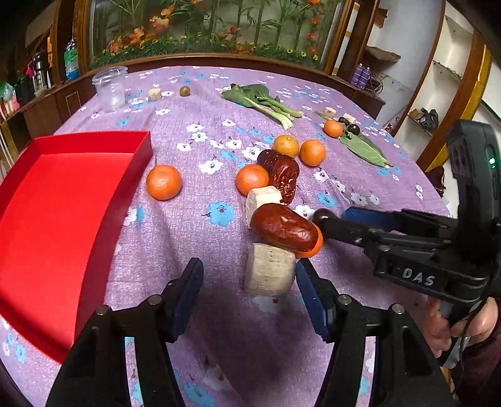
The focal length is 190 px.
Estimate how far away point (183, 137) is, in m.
0.24
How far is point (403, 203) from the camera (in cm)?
24.7
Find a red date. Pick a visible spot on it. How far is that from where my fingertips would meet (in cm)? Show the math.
Where the fingertips would meet: pixel (249, 261), depth ≈ 13.1 cm
Red date: pixel (283, 229), depth ≈ 12.1 cm
Ahead = object depth - fingertip depth = 12.1 - 13.1 = -1.0 cm
Right of the fingertips ≈ 2.2 cm
Down from the fingertips ≈ -2.3 cm
Straight-line distance = sqrt(ahead^2 + right^2 + down^2) = sqrt((-1.0)^2 + 2.2^2 + (-2.3)^2) = 3.3 cm
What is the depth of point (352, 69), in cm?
109.9
